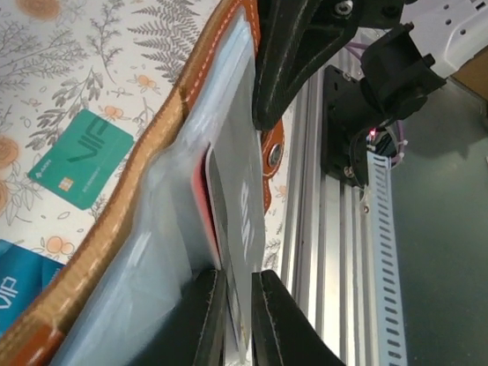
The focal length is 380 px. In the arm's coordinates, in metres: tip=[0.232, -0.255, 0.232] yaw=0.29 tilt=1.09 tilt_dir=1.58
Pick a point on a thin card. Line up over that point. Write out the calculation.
Thin card: at (79, 162)
Where the gripper would land: (89, 362)
Offset right in the image ~ -0.039 m
Offset up in the image ~ 0.152 m
Image right, in the arm's axes = (cos(yaw), sin(yaw)) = (cos(0.29), sin(0.29)) = (0.958, 0.286)
Image up, in the arm's axes = (-sin(yaw), cos(yaw)) = (-0.286, 0.958)
Move = offset right * image right + offset up * image up = -0.039 * (0.958, 0.286) + 0.152 * (-0.286, 0.958) = (-0.081, 0.134) m
Goal = tip + move = (0.232, -0.255) + (-0.081, 0.134) = (0.151, -0.121) m
Distance to move = sqrt((-0.081)**2 + 0.134**2) = 0.157 m
Lined up to begin with (within 0.02 m)? 0.157 >= 0.02, so no
